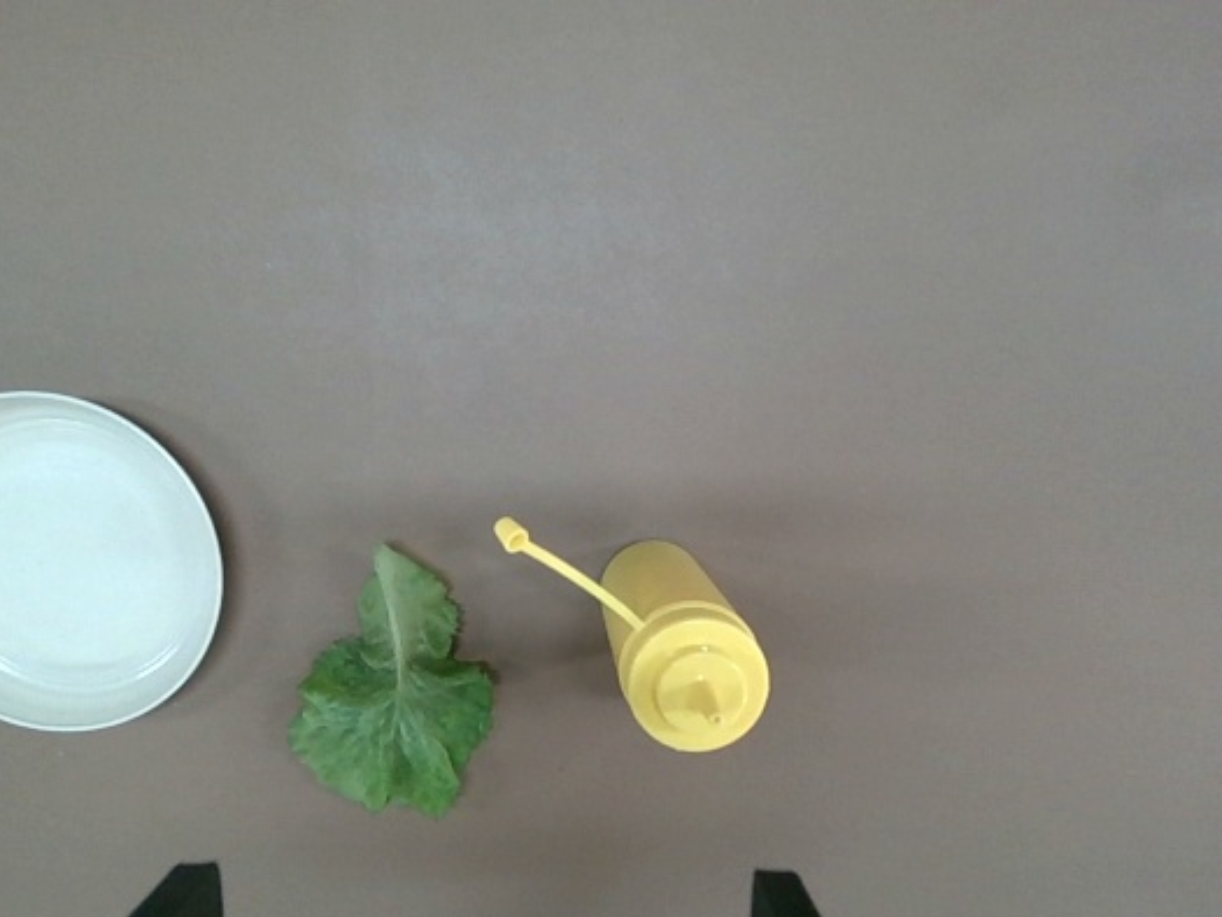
The green lettuce leaf is approximately 11.1 centimeters in width.
The cream-white plate appears at a camera distance of 53.0 centimeters.
Seen from the camera, of the green lettuce leaf and the yellow squeeze bottle the further one is the green lettuce leaf.
